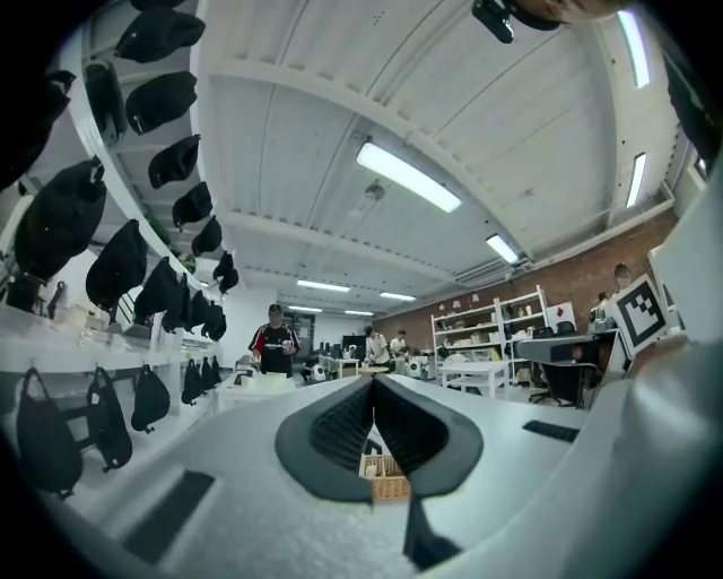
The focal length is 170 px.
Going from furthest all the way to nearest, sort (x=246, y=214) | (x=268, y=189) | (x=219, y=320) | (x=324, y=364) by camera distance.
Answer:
(x=324, y=364) → (x=246, y=214) → (x=268, y=189) → (x=219, y=320)

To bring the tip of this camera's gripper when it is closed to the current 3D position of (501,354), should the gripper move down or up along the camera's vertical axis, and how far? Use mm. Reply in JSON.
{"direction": "down", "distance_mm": 1372}

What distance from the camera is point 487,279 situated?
151.70 inches

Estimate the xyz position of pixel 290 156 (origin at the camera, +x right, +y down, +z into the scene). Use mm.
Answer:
(-772, -1361, 1401)

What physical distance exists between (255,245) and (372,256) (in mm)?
2201

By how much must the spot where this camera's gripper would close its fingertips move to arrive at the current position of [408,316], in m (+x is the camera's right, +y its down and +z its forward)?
(1.428, 0.847, 5.644)

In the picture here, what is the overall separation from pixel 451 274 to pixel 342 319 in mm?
3453

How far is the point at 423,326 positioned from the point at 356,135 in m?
5.118

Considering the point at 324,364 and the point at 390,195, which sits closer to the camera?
the point at 390,195

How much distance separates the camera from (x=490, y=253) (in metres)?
3.214

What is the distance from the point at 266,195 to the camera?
1827 mm

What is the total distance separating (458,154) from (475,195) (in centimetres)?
50.6

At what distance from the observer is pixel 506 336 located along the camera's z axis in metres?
3.005

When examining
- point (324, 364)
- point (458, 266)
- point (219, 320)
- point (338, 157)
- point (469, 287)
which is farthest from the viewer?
point (324, 364)

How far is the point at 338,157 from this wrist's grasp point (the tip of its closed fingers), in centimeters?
197.3

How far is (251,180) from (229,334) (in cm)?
389.1

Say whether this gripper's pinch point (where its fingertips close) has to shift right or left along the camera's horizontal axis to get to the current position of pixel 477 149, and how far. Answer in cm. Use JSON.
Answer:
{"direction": "right", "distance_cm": 111.8}

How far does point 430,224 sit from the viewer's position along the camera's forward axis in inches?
97.79

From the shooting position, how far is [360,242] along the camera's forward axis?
116.19 inches

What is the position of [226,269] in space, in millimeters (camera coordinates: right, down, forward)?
(-1104, -160, 1124)

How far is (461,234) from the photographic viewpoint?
268.0 centimetres

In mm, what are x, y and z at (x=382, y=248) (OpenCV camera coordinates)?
(295, -781, 3137)

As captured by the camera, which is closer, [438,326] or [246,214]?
[246,214]

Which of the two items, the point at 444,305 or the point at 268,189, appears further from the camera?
the point at 444,305

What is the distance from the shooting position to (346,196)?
1.980 m

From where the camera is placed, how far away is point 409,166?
1236 millimetres

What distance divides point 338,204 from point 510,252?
290.1cm
